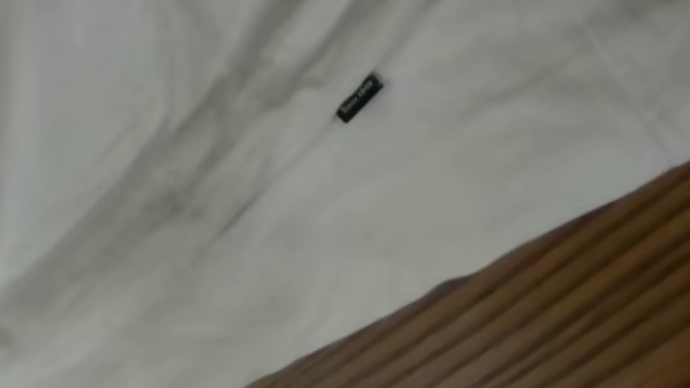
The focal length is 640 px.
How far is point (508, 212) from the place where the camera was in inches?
8.09

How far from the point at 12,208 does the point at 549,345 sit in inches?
8.24

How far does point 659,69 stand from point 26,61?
206 mm

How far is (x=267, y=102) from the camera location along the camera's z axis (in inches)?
8.28

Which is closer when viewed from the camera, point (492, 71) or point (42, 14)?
point (492, 71)

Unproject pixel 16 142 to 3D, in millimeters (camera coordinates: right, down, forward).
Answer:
(-127, -20, 235)

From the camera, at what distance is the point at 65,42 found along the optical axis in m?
0.218

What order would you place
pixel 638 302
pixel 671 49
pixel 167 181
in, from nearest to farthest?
1. pixel 671 49
2. pixel 638 302
3. pixel 167 181

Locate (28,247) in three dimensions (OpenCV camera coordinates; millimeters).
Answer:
(-131, 22, 250)

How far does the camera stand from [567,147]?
0.196 metres

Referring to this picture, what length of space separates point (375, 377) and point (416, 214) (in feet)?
0.218

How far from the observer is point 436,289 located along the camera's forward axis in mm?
219

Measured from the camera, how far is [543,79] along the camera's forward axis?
0.191 meters

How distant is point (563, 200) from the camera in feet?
0.659

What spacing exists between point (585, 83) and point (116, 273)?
17.9 centimetres

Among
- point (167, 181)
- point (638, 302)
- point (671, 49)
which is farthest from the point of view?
point (167, 181)

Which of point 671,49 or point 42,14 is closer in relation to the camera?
point 671,49

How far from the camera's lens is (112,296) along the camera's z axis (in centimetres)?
24.8

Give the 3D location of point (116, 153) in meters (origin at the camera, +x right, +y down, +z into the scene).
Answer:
(-0.084, -0.015, 0.228)

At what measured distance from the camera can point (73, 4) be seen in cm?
21.3

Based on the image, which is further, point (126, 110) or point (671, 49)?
point (126, 110)

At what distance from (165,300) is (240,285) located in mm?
34

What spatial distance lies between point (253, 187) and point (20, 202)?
101 mm
